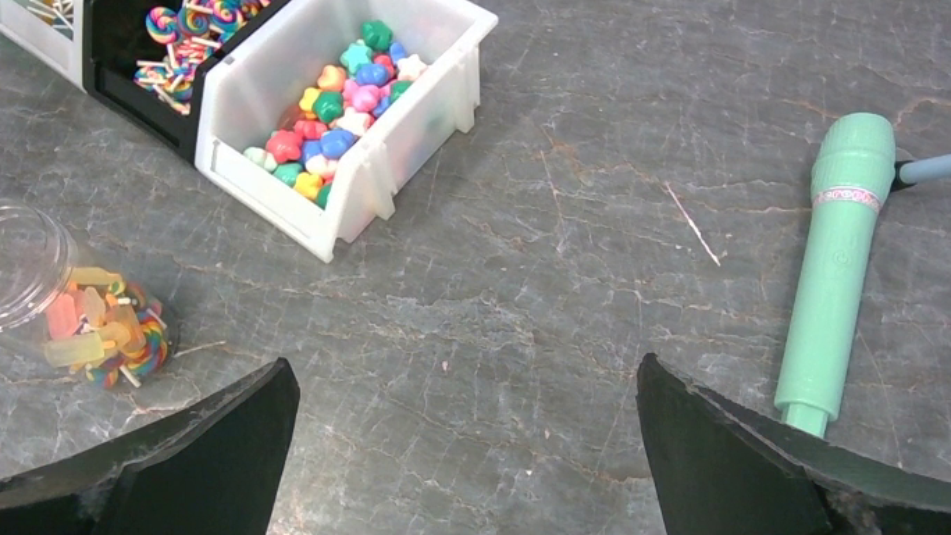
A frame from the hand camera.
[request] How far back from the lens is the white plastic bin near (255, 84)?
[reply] The camera is 39.0 centimeters from the white plastic bin near (255, 84).
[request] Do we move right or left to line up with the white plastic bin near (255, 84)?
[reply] Left, no doubt.
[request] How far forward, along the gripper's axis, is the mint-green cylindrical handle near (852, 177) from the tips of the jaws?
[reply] Around 20.7 centimeters to go.
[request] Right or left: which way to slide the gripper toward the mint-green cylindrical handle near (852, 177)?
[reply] Right!
